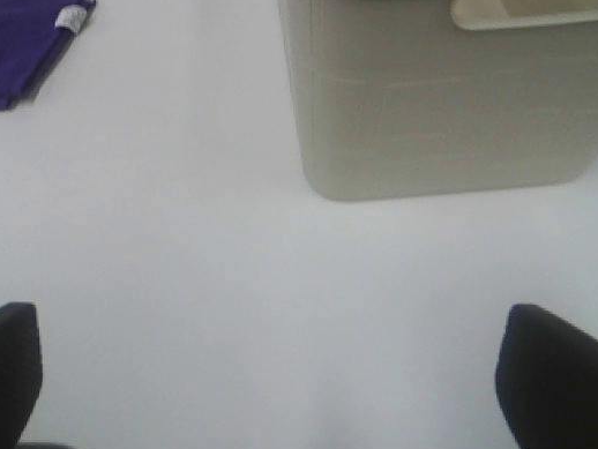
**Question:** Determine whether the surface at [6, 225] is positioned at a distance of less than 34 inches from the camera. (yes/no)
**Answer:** Yes

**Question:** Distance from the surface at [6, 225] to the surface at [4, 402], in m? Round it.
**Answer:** 0.36 meters

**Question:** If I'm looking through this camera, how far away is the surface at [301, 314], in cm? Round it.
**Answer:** 39 centimeters

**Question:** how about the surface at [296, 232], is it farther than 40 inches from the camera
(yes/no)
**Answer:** No

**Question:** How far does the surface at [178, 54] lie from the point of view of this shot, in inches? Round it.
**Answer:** 21 inches

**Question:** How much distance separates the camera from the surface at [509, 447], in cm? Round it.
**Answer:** 35 centimeters

